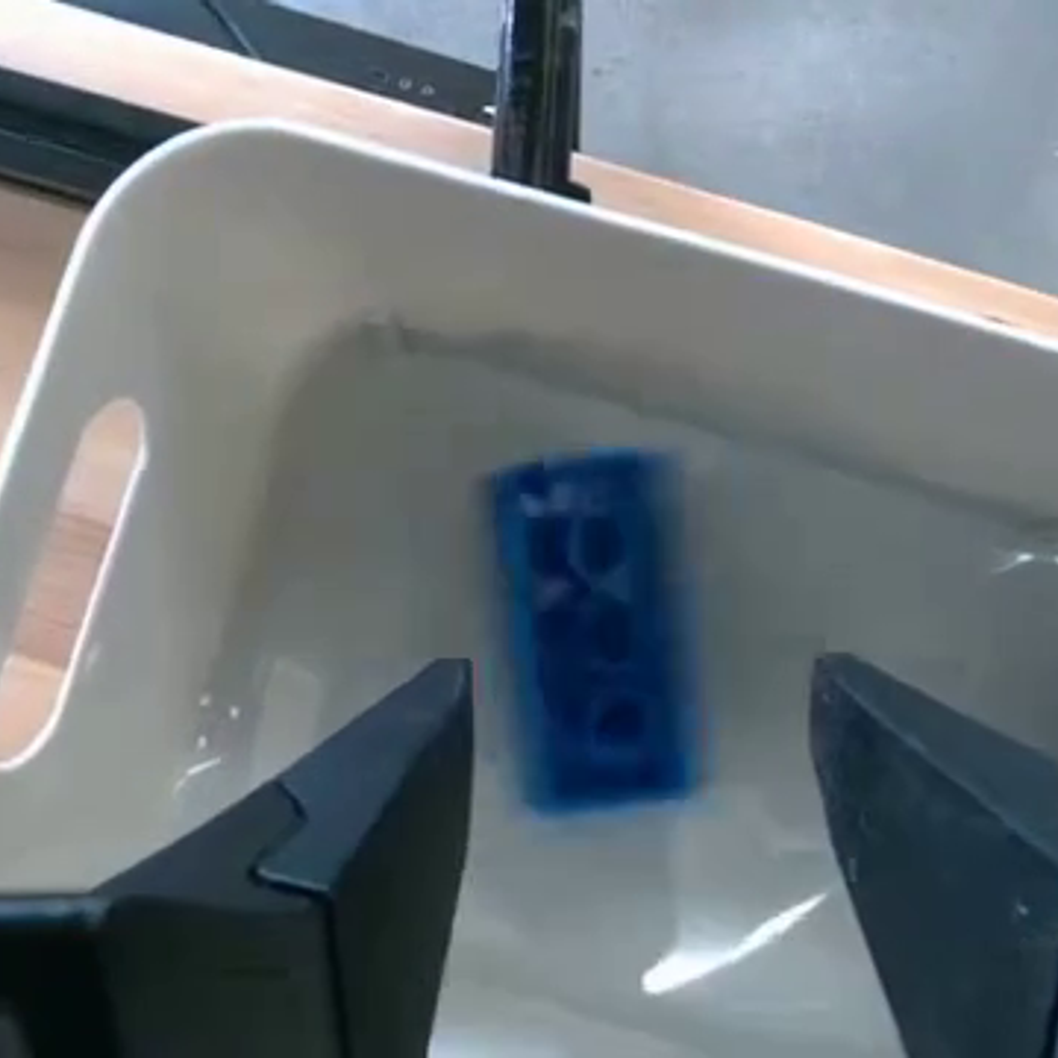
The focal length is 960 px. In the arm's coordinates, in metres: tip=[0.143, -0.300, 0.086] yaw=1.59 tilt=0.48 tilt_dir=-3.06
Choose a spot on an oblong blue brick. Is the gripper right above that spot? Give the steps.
Oblong blue brick: at (592, 624)
Going straight down, the gripper lands at: (627, 675)
Error right in the image ≈ -0.007 m
Error up in the image ≈ 0.010 m
Image right, in the arm's axes = (cos(yaw), sin(yaw)) = (cos(1.59), sin(1.59)) = (-0.019, 1.000)
Image up, in the arm's axes = (-sin(yaw), cos(yaw)) = (-1.000, -0.019)
Move = error right * image right + error up * image up = -0.007 * (-0.019, 1.000) + 0.010 * (-1.000, -0.019) = (-0.010, -0.007) m
Goal = tip + move = (0.143, -0.300) + (-0.010, -0.007) = (0.133, -0.307) m
Length of the move = sqrt((-0.010)^2 + (-0.007)^2) = 0.012 m
Lined up (within 0.02 m)? 0.012 < 0.02, so yes
